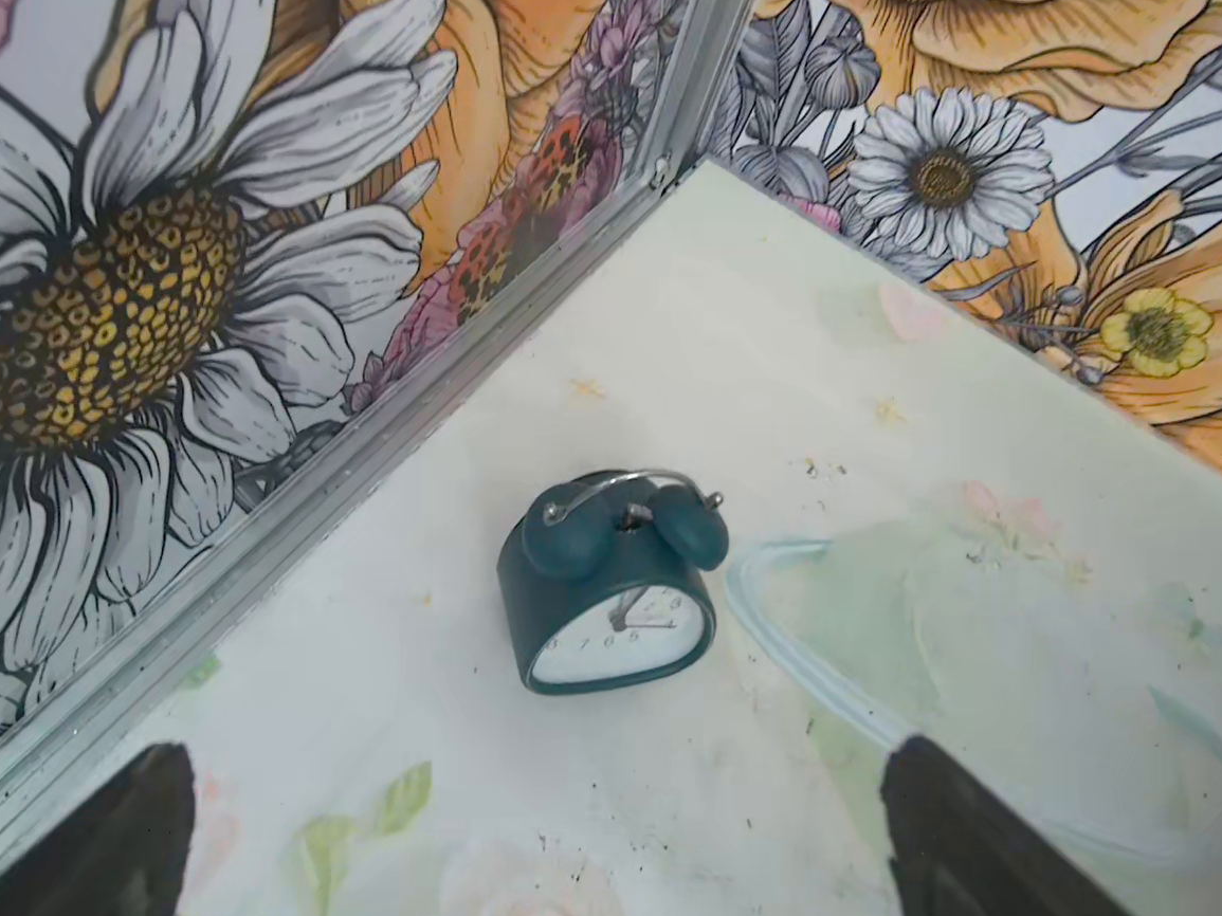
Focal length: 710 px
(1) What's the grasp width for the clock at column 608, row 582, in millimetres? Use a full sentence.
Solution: Edge to edge, the clock at column 608, row 582 spans 99 millimetres.
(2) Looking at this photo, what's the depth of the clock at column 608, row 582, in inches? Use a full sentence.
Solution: The camera is separated from the clock at column 608, row 582 by 11.1 inches.
